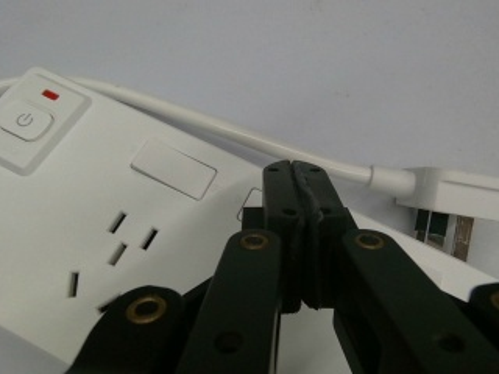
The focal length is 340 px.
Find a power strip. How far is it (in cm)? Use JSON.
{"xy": [92, 200], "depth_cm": 11.8}
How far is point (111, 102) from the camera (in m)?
0.135
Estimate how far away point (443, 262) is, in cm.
11.8
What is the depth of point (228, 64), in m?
0.177
